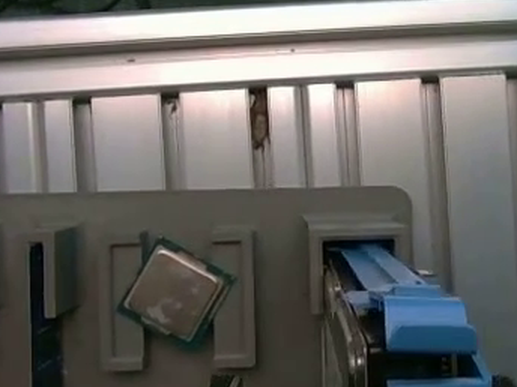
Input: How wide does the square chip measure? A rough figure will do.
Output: about 4 cm
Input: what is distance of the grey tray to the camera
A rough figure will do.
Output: about 26 cm
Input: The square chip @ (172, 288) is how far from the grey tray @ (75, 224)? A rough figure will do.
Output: about 5 cm
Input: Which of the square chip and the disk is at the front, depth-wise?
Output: the disk
